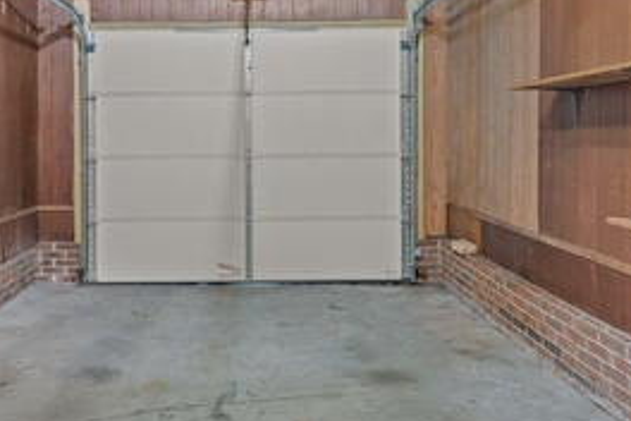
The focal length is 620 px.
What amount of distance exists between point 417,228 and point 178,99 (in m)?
2.16

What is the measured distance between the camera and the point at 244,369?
323 centimetres

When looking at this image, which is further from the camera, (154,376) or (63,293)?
(63,293)

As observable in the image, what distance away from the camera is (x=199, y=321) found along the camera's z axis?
159 inches

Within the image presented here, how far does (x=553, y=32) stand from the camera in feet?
10.6

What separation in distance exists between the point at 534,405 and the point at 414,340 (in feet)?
3.03

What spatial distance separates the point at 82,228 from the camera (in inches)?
192

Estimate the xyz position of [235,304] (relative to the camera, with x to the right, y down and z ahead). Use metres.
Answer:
(-0.60, 0.64, 4.45)

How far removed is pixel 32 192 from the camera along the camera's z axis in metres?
4.76

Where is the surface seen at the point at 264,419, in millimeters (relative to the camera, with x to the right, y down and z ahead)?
(-235, 850, 2684)

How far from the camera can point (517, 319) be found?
3778 millimetres

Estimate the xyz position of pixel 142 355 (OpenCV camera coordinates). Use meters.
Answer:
(-0.96, 0.77, 3.39)

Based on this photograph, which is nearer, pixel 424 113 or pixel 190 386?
pixel 190 386

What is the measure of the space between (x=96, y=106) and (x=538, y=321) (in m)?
3.45

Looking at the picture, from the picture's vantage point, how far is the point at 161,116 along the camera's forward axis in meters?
4.81

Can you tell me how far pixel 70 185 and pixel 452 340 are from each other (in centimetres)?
313

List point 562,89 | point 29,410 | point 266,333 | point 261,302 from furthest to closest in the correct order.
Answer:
point 261,302, point 266,333, point 562,89, point 29,410

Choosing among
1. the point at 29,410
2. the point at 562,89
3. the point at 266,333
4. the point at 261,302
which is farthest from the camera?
the point at 261,302

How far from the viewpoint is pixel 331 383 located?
3099 mm

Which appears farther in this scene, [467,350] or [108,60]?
[108,60]

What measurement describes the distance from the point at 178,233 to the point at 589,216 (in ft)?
9.96

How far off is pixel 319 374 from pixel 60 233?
9.07 ft

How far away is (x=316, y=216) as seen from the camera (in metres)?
5.01
